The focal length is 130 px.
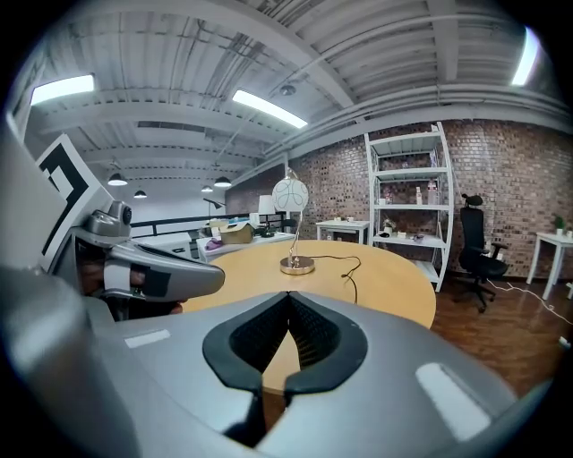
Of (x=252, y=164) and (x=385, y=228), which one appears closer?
(x=385, y=228)

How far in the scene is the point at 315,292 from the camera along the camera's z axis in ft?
1.25

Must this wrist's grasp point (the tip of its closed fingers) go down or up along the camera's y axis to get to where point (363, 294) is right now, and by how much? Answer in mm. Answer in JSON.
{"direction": "down", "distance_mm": 150}

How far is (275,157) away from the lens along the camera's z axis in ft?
12.16

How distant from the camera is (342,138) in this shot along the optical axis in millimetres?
2318

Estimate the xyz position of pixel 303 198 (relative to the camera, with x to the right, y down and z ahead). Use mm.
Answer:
(52, -93, 449)

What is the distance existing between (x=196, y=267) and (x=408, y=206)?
1872 millimetres

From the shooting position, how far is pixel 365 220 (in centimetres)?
224.2

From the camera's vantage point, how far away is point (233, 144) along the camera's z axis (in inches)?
120.40

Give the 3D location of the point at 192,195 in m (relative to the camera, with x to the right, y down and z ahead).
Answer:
(-3.975, -1.250, 4.861)

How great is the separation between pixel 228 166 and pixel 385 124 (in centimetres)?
534.9

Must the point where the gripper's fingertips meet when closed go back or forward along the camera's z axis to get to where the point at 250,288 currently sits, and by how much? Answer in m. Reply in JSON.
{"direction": "forward", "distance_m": 0.314}

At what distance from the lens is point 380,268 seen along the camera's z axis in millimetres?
484

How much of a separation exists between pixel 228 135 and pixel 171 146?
5.841ft

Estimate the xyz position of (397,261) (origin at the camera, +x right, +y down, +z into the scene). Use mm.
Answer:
(520, 171, 523)

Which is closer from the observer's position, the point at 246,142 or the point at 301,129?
the point at 301,129

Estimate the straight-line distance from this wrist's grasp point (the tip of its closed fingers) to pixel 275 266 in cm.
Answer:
52.1

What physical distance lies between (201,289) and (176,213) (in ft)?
20.46

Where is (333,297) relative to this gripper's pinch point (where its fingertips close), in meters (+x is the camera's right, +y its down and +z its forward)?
(0.138, 0.154, 0.244)

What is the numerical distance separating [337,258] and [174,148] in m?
4.72

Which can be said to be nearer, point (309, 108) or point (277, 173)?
point (309, 108)

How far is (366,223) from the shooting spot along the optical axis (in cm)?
198.3

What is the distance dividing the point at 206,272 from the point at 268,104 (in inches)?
81.04

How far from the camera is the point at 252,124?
2518mm

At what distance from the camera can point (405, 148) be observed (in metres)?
1.43

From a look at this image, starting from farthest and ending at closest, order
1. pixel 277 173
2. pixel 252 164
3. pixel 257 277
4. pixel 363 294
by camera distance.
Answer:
pixel 252 164, pixel 277 173, pixel 257 277, pixel 363 294

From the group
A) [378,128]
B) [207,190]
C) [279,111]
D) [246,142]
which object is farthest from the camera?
[207,190]
